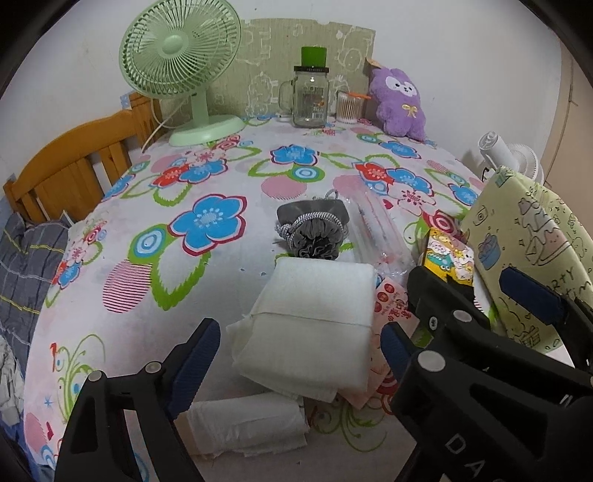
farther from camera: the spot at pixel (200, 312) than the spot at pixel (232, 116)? No
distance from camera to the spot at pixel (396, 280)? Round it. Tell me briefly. The camera is 17 cm from the spot at pixel (396, 280).
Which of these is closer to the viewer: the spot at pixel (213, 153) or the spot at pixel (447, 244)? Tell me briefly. The spot at pixel (447, 244), by the look of it.
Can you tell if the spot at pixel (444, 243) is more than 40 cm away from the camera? No
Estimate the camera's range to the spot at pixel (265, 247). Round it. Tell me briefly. Somewhere near 19 cm.
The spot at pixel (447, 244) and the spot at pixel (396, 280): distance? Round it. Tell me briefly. Close to 6 cm.
